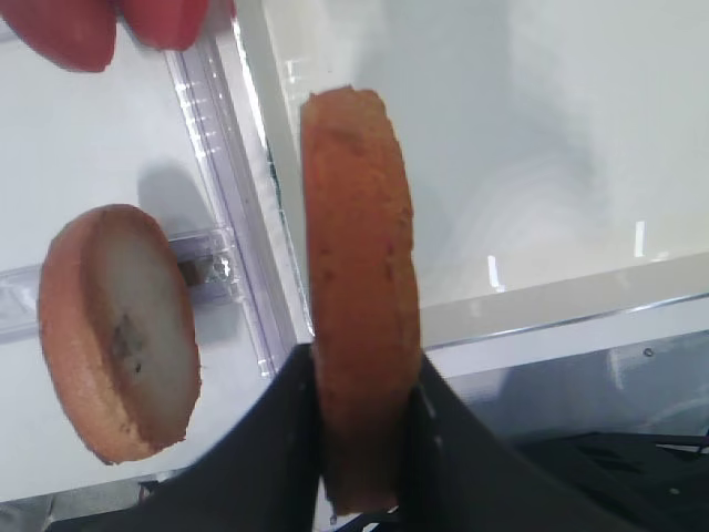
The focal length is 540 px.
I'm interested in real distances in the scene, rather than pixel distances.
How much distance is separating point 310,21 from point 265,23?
19mm

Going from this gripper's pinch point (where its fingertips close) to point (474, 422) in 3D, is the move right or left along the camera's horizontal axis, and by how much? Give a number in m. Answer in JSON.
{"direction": "right", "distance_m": 0.017}

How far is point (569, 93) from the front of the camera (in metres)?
0.240

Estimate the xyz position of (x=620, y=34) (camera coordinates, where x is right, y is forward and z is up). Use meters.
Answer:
(0.112, 0.232, 0.088)

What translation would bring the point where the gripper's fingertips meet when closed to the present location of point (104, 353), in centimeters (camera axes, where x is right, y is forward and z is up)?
(-7.8, 4.7, -0.6)

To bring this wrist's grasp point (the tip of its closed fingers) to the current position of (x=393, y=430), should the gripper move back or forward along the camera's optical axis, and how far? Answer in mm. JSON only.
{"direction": "back", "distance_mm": 27}

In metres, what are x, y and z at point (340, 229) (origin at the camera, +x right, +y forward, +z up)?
(-0.002, 0.084, 0.002)

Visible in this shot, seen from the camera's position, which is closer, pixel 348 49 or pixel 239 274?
pixel 348 49

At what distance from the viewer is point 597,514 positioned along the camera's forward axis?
6.0cm

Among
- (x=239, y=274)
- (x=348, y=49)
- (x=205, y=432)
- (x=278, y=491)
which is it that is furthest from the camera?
(x=205, y=432)

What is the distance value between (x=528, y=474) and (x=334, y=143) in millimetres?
56

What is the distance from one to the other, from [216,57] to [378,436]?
0.184 metres

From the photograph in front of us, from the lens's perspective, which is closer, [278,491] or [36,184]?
[278,491]

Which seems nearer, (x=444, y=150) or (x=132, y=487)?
(x=444, y=150)

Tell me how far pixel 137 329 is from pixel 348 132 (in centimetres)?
13.7

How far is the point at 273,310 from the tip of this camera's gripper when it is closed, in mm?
154

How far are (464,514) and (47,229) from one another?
24.5cm

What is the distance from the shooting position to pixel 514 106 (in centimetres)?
24.1

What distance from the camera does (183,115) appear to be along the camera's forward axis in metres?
0.235

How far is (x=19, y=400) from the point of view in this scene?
0.916ft

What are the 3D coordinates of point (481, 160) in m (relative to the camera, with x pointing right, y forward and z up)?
(0.058, 0.249, 0.037)

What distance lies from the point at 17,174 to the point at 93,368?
0.123 m

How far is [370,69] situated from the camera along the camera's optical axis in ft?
0.762

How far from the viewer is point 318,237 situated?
0.280ft

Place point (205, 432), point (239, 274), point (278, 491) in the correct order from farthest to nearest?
point (205, 432), point (239, 274), point (278, 491)

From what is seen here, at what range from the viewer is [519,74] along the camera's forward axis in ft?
0.775

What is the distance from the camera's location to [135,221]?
212mm
